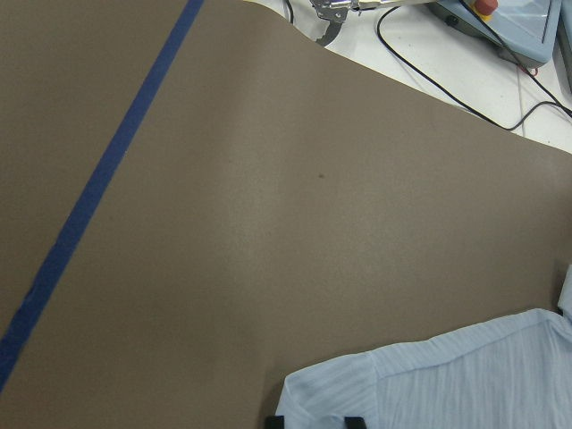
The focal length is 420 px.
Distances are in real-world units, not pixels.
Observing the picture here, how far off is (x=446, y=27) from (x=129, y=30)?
0.48 metres

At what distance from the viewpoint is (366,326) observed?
0.784ft

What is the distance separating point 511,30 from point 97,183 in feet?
1.98

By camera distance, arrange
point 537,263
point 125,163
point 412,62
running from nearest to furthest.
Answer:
point 125,163 → point 537,263 → point 412,62

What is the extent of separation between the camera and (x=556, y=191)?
0.34 meters

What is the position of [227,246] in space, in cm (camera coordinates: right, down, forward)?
(-3.3, 1.6, 23.1)

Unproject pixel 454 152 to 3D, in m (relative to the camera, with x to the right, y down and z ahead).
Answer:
(0.131, -0.051, 0.325)

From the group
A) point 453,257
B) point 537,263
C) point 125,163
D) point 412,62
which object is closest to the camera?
point 125,163

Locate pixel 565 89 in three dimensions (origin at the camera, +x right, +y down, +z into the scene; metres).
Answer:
(0.420, -0.192, 0.623)

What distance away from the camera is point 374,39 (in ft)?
1.72

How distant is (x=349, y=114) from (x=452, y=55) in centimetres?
34.7

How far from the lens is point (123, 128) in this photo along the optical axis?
24.1cm

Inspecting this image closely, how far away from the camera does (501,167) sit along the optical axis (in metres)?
0.34

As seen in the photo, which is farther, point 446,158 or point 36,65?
point 446,158

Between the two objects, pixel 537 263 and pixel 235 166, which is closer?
pixel 235 166

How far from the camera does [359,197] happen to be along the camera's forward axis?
276 millimetres

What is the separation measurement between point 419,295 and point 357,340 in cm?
5.4

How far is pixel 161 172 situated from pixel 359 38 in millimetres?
377

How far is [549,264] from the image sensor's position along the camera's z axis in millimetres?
307

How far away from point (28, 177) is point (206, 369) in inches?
5.23

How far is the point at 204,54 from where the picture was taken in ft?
0.93

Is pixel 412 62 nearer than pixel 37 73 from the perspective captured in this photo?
No

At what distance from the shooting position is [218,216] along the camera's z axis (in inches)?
9.32
